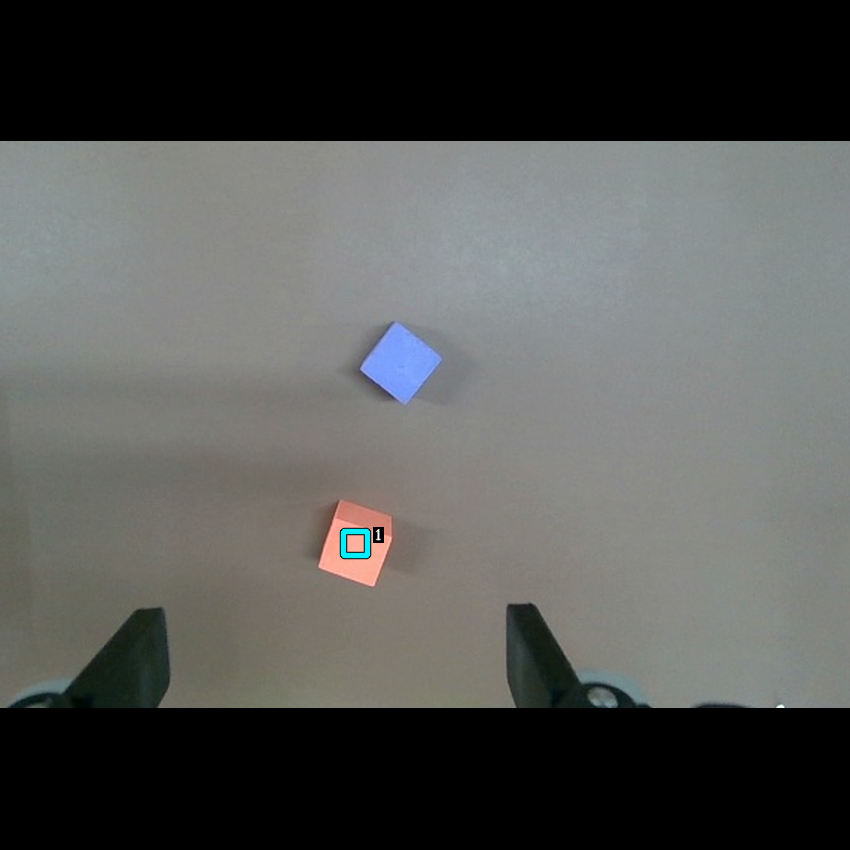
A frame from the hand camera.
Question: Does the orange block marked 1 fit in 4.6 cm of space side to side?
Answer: No

